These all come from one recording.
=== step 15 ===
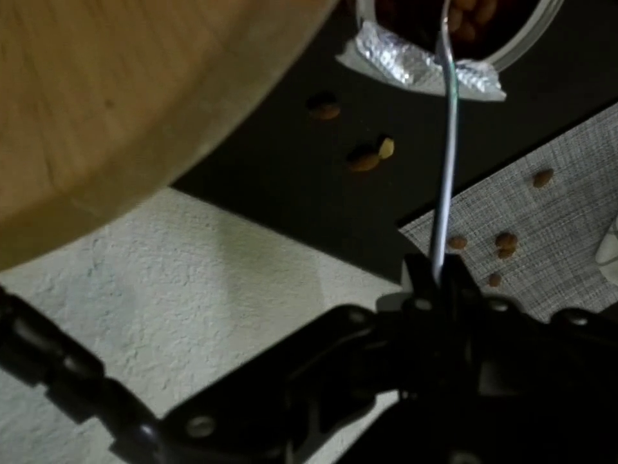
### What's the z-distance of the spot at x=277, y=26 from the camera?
8 cm

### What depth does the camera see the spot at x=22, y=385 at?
19 cm

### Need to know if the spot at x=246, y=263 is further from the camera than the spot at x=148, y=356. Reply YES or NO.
YES

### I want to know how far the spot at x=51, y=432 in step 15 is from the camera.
19 cm

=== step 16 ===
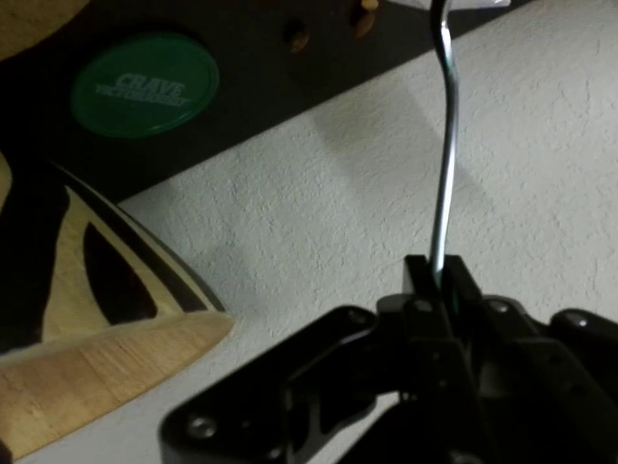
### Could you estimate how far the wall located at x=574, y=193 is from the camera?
38 cm

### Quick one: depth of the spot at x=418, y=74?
42 cm

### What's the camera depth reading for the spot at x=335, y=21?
32 cm

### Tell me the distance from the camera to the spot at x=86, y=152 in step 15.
10 cm

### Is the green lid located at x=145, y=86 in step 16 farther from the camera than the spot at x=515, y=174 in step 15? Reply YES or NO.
NO

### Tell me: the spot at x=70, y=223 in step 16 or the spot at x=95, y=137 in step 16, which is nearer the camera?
the spot at x=70, y=223 in step 16

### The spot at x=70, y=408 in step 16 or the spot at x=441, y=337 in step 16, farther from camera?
the spot at x=70, y=408 in step 16

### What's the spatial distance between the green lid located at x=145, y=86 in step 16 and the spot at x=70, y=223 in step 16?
13 cm

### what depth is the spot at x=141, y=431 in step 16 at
38 cm

